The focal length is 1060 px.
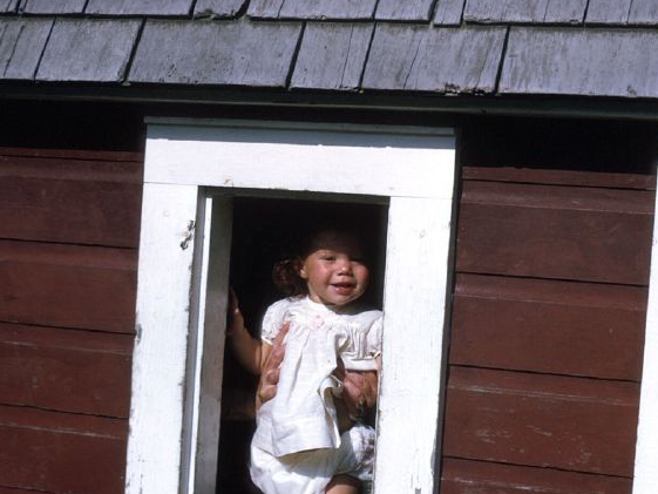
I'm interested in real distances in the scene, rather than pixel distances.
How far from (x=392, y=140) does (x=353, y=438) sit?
1122 mm

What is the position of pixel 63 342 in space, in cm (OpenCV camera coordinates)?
(-83, 30, 334)

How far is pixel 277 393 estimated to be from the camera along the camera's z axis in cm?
353

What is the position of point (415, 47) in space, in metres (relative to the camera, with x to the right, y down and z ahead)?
(0.24, -0.54, 2.88)

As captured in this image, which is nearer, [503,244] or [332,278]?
[503,244]

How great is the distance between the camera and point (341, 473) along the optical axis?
11.8 feet

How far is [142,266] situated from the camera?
10.6 feet

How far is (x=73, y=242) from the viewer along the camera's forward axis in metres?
3.34

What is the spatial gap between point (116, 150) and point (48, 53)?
1.19 ft

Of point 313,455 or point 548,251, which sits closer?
point 548,251

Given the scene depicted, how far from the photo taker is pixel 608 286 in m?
2.91

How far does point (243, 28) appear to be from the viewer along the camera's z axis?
3039mm

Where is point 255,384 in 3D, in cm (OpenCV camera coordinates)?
(-30, 56, 434)

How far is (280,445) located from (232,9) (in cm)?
138

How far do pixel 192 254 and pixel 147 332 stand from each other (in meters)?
0.28

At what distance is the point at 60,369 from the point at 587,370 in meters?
1.62

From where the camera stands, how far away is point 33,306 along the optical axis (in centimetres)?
337

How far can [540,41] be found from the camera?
9.18 feet

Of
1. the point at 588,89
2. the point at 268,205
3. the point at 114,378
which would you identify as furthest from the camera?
the point at 268,205

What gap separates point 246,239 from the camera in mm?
4452

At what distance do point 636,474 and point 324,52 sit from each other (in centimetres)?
144

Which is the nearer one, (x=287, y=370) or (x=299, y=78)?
(x=299, y=78)

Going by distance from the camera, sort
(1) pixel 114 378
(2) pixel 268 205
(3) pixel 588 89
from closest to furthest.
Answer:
(3) pixel 588 89 → (1) pixel 114 378 → (2) pixel 268 205
